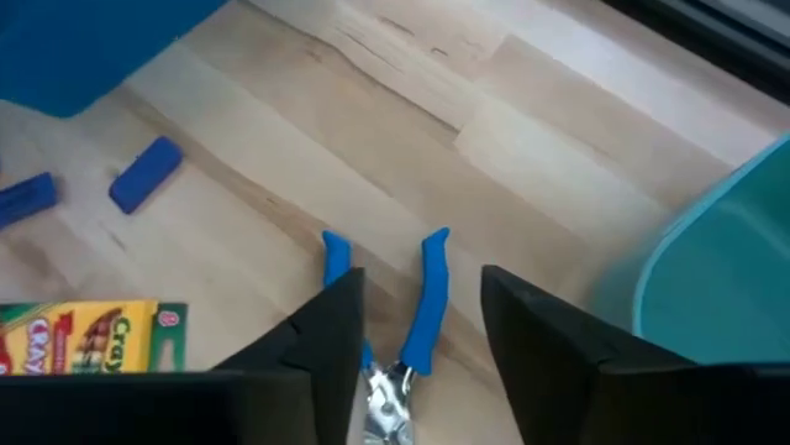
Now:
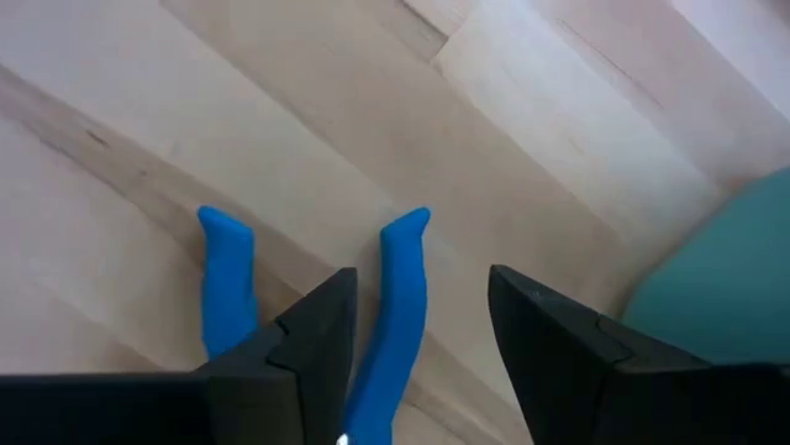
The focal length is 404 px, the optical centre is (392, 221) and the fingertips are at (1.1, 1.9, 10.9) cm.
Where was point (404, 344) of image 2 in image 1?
[432, 316]
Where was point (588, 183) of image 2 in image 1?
[562, 210]
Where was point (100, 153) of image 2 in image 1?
[272, 208]
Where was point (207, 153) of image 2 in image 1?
[325, 204]
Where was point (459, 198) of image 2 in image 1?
[472, 222]
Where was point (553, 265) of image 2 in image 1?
[539, 263]
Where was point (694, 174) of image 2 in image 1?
[642, 199]
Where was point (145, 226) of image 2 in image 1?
[293, 246]
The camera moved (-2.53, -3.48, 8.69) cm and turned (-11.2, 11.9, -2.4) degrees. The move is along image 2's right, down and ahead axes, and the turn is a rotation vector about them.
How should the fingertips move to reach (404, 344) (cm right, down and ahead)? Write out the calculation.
Match in image 1: (432, 316)
Lens distortion: small
With the camera's turn undone = (432, 316) rotated by (11.2, -11.9, 2.4) degrees = (345, 235)
Shift in y = 235 - 344 = -109 px
Pixels from centre = 235 - 221 = 14 px
Depth = (focal length * move down - pixels from centre * move ahead) / shift = (404 * (-3.48) - 14 * 8.69) / (-109) = (-1405.92 - 121.66) / (-109) = -1527.58 / (-109) = 14.0 cm
Right of the camera = (x - centre x) * depth / focal length = (404 - 392) * 14.0 / 404 = 0.4 cm
Down from the camera = (y - centre y) * depth / focal length = (344 - 221) * 14.0 / 404 = 4.3 cm
Offset = (right, down, depth) - fingertips = (0.4, 4.3, 14.0) - (1.1, 1.9, 10.9) = (-0.7, 2.4, 3.1) cm
Between the fingers? no
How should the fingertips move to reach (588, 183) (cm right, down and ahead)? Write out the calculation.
Match in image 1: (562, 210)
Lens distortion: small
With the camera's turn undone = (562, 210) rotated by (11.2, -11.9, 2.4) degrees = (474, 138)
Shift in x = 474 - 588 = -114 px
Pixels from centre = 474 - 392 = 82 px
Depth = (focal length * move right - pixels from centre * move ahead) / shift = (404 * (-2.53) - 82 * 8.69) / (-114) = (-1022.12 - 712.58) / (-114) = -1734.7 / (-114) = 15.2 cm
Right of the camera = (x - centre x) * depth / focal length = (588 - 392) * 15.2 / 404 = 7.4 cm
Down from the camera = (y - centre y) * depth / focal length = (183 - 221) * 15.2 / 404 = -1.4 cm
Offset = (right, down, depth) - fingertips = (7.4, -1.4, 15.2) - (1.1, 1.9, 10.9) = (6.3, -3.3, 4.3) cm
Between the fingers? no
